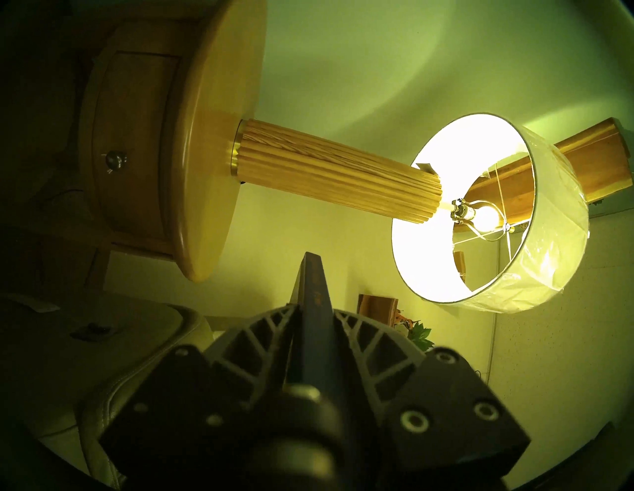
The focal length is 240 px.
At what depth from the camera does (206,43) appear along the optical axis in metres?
0.18

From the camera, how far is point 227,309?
1140 mm

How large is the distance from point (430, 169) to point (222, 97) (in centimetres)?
43.6

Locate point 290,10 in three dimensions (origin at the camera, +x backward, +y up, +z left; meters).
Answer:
(-0.456, 0.526, 0.056)

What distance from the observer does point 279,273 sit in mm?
1246

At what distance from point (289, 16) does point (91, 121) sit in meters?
0.52

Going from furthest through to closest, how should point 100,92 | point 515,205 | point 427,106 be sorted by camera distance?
1. point 515,205
2. point 427,106
3. point 100,92

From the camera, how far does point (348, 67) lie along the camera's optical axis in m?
0.60

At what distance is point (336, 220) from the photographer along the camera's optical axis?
1384 mm

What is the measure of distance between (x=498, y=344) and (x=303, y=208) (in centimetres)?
169.9

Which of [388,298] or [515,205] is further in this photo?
[388,298]

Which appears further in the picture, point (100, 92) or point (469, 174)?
point (469, 174)

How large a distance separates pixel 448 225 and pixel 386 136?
0.40m

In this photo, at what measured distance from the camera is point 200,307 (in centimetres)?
110.5

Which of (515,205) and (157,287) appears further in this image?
(157,287)

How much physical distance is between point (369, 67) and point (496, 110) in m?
0.41

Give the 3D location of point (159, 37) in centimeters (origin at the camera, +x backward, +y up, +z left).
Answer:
(-18.6, 20.2, 15.3)

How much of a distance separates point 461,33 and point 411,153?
53.1 cm

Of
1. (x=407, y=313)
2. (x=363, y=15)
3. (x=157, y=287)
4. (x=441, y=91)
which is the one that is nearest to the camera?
(x=363, y=15)

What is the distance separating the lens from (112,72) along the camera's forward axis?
0.18 metres

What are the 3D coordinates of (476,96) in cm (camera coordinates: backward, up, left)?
(-59.7, 42.1, -45.8)

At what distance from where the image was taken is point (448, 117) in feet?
2.32

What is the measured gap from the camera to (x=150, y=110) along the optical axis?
196 millimetres
